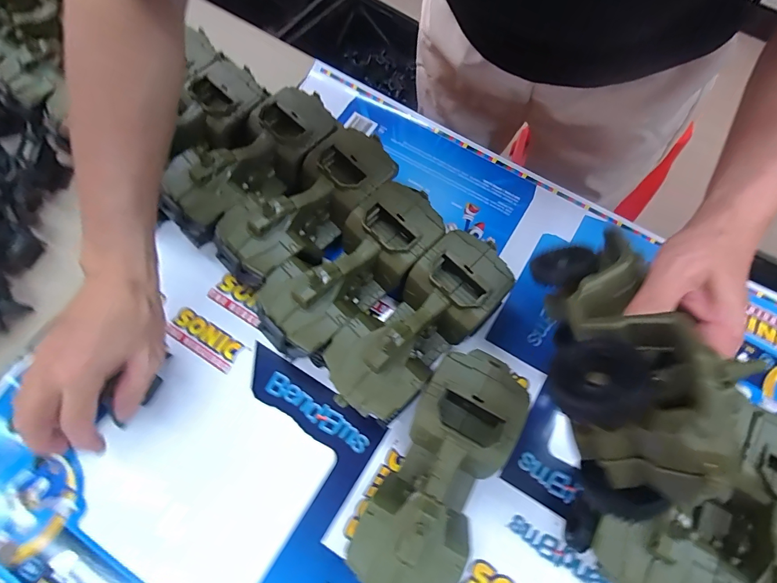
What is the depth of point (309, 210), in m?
0.352
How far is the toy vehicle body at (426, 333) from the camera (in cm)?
35.2
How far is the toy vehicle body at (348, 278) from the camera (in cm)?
36.6
